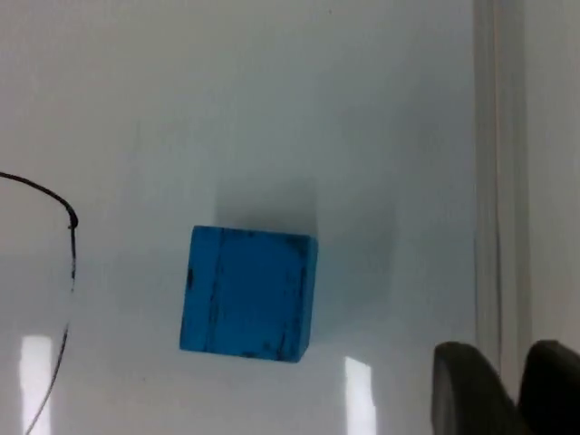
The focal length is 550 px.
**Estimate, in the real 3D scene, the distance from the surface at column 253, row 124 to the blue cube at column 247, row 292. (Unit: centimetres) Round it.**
10

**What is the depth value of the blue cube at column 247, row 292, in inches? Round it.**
9

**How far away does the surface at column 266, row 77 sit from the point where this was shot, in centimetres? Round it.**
28

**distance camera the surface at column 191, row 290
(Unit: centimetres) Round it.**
22

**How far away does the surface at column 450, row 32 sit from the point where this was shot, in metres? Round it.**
0.27

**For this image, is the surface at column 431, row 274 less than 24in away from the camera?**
yes

